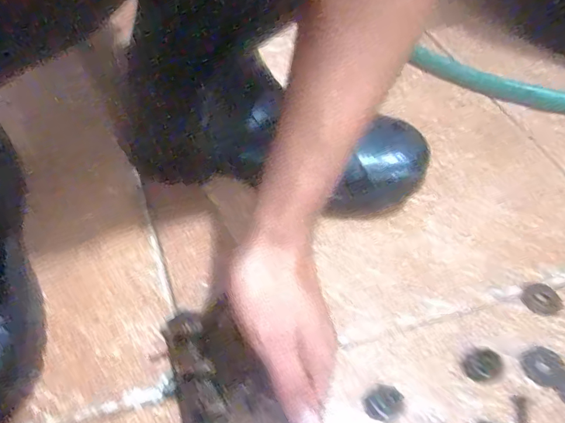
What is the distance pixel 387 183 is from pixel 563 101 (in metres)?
0.253

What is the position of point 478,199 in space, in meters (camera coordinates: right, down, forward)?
(0.180, -0.010, 0.471)

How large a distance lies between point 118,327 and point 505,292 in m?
0.322

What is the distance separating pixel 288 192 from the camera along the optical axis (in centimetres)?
26.0

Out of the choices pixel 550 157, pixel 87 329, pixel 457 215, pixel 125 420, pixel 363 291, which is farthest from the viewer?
pixel 550 157

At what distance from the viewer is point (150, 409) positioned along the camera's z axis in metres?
0.319

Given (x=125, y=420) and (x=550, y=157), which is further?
(x=550, y=157)

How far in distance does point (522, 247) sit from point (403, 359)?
0.160 m

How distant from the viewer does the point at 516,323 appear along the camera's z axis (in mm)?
395

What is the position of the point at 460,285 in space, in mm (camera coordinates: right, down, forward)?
(146, 63, 414)

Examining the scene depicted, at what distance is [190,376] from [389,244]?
216 millimetres

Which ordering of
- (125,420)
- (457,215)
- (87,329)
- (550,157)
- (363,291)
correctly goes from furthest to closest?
(550,157) → (457,215) → (363,291) → (87,329) → (125,420)

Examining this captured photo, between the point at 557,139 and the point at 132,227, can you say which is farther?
the point at 557,139

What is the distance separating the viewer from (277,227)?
262 millimetres

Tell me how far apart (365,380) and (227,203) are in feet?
0.654

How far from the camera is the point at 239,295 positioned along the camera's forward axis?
257 millimetres

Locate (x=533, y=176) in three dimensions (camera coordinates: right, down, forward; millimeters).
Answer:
(240, -33, 499)

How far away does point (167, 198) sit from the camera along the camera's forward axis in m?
0.441

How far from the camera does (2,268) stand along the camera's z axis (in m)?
0.330

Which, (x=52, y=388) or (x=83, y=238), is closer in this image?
(x=52, y=388)

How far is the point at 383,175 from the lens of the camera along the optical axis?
0.428 metres

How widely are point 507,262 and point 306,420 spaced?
261mm

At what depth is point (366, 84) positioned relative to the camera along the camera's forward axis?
249 mm
